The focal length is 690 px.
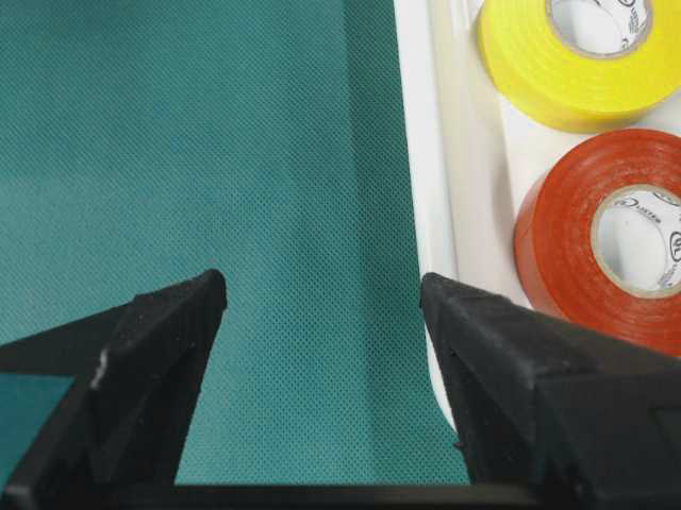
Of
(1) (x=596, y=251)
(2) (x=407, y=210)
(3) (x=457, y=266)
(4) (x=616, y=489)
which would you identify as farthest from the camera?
(2) (x=407, y=210)

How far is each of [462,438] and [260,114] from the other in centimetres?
15.3

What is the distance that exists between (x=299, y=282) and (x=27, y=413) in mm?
154

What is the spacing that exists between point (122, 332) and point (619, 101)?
0.183 meters

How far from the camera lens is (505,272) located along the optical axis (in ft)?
0.758

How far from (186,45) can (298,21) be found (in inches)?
1.62

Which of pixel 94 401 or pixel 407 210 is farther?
pixel 407 210

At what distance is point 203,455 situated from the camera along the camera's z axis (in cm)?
21.8

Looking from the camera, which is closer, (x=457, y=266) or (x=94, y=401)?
(x=94, y=401)

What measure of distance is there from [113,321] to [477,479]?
67 millimetres

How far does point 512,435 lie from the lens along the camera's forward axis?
12.2cm

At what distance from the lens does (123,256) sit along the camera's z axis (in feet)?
0.756

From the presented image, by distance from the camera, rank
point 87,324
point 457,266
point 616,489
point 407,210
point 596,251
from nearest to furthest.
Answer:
point 616,489
point 87,324
point 457,266
point 596,251
point 407,210

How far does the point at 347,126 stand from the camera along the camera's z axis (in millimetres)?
243

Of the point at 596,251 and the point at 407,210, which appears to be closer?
the point at 596,251

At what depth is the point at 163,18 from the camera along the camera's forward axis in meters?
0.249

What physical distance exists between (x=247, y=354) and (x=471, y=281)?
7.8 centimetres

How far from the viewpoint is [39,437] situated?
0.255 ft

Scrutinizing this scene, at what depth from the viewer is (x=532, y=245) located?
0.216 meters

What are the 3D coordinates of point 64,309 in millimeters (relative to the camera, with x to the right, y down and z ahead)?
(-89, 15, 226)

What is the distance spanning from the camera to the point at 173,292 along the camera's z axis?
0.132 metres

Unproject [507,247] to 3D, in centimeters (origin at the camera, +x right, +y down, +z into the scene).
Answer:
(5.8, -0.6, 23.3)

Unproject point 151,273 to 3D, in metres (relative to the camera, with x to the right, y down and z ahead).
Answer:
(-0.061, 0.003, 0.229)
